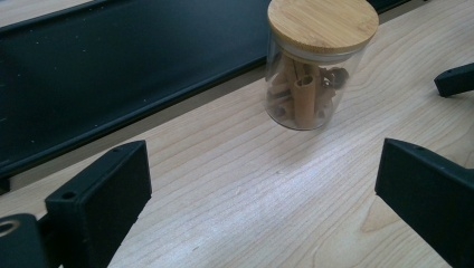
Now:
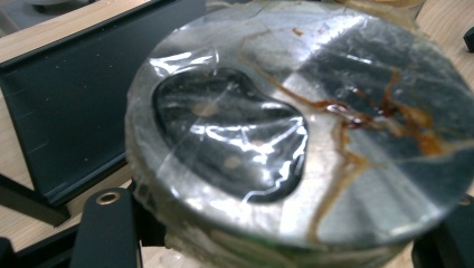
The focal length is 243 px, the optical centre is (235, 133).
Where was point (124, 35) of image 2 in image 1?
[108, 18]
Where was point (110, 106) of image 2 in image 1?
[70, 92]
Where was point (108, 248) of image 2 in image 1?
on the gripper
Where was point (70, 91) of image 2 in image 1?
[42, 70]
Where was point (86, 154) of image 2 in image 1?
[36, 136]
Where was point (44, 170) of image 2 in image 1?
out of view
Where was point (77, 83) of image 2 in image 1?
[50, 63]
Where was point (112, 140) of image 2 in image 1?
[61, 126]
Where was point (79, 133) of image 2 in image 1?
[36, 114]
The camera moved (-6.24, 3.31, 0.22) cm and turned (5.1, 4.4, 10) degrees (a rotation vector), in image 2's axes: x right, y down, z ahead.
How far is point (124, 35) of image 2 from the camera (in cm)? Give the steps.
Same point in image 1: (108, 18)
Lens distortion: small
Corrected for the turn = (108, 18) rotated by (-5.1, -4.4, -10) degrees = (71, 64)
Shift in x = 71 - 124 = -53 px
Pixels from centre = 71 - 235 = -164 px
Depth = (focal length * move right - pixels from centre * move ahead) / shift = (243 * (-6.24) - (-164) * 0.22) / (-53) = (-1516.32 - (-36.08)) / (-53) = -1480.24 / (-53) = 27.9 cm
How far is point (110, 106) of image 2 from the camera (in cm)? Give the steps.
Same point in image 1: (70, 92)
Lens distortion: small
Corrected for the turn = (70, 92) rotated by (-5.1, -4.4, -10) degrees = (39, 144)
Shift in x = 39 - 110 = -71 px
Pixels from centre = 39 - 235 = -196 px
Depth = (focal length * move right - pixels from centre * move ahead) / shift = (243 * (-6.24) - (-196) * 0.22) / (-71) = (-1516.32 - (-43.12)) / (-71) = -1473.2 / (-71) = 20.7 cm
